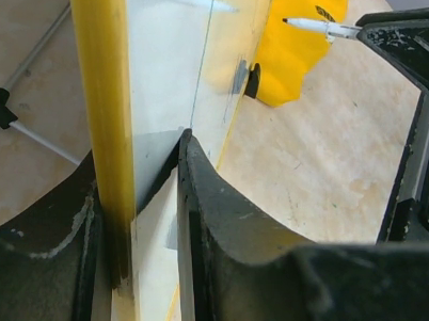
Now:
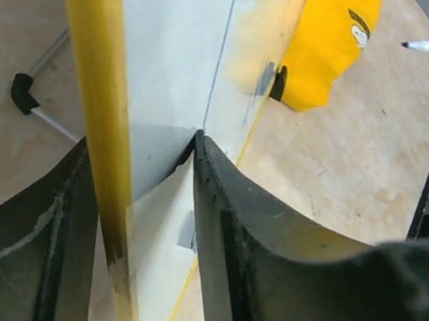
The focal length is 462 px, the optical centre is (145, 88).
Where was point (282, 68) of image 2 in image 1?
[255, 66]
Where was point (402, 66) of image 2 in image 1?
[371, 59]
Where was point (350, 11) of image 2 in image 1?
[317, 7]
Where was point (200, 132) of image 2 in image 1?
moved
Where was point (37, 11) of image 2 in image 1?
[8, 16]
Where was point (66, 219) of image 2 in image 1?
on the gripper
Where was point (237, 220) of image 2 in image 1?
on the gripper
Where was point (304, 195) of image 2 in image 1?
[281, 189]
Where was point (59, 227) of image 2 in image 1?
on the gripper
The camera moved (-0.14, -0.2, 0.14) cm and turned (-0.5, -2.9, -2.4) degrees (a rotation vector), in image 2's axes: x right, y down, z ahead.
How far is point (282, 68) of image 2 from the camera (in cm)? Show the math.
Same point in image 1: (255, 66)
Lens distortion: small
With the camera's turn undone = (255, 66) rotated by (0.5, 2.9, 2.4) degrees = (281, 67)
Disparity in x = 281 - 282 = -1 px, too small to triangulate
Depth ≈ 38.8 cm
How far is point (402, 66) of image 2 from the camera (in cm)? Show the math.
Same point in image 1: (371, 59)
Lens distortion: small
With the camera's turn undone = (371, 59) rotated by (0.5, 2.9, 2.4) degrees = (402, 64)
Disparity in y = 64 - 66 = -2 px, too small to triangulate
Depth ≈ 58.2 cm
